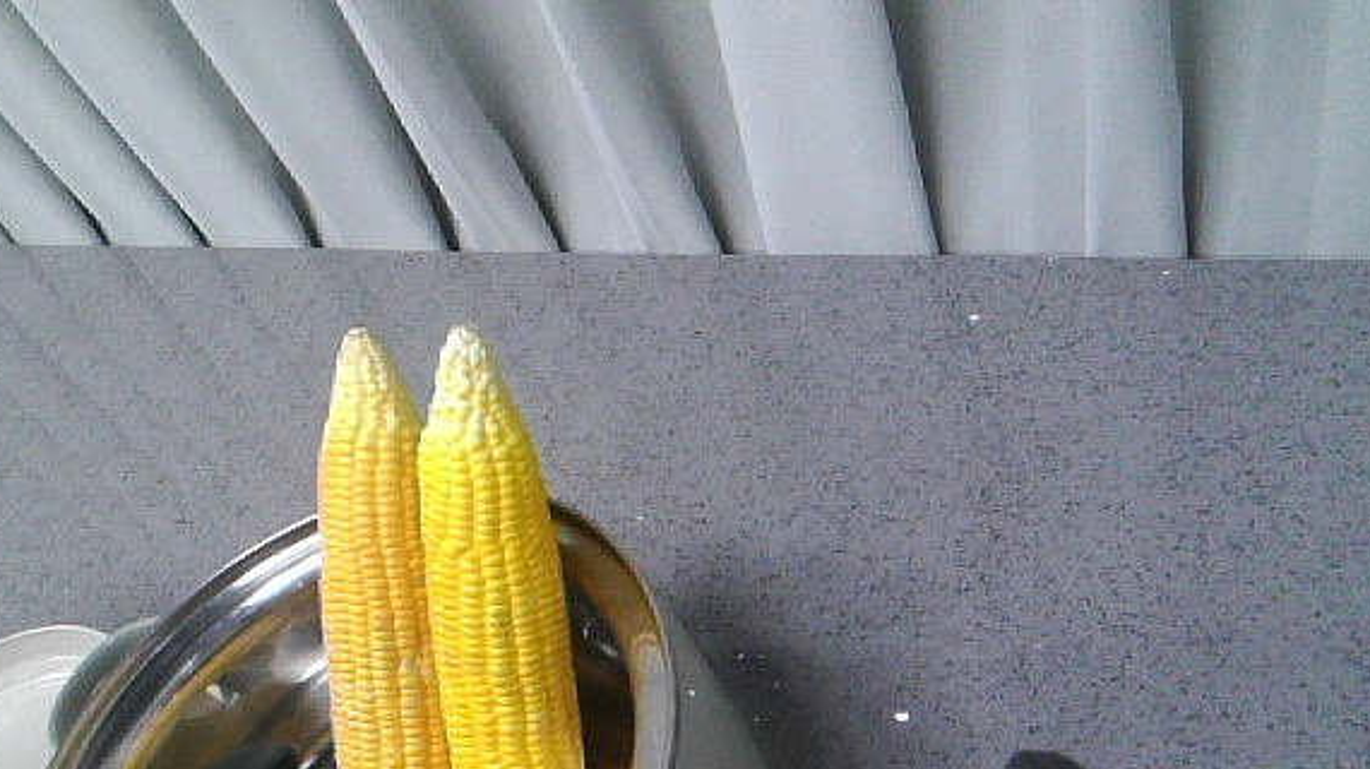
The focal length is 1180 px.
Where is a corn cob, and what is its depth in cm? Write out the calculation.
Location: (489, 529)
Edge pixels: (428, 590), (561, 574)
Apparent size = sqrt((561 - 428)^2 + (590 - 574)^2) = 134 px
Real size ≈ 4.4 cm
Depth = focal length * real size / apparent size = 1180 * 4.4 / 134 = 38.7 cm
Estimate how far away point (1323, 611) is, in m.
0.446
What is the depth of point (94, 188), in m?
0.923
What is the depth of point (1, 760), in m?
0.628
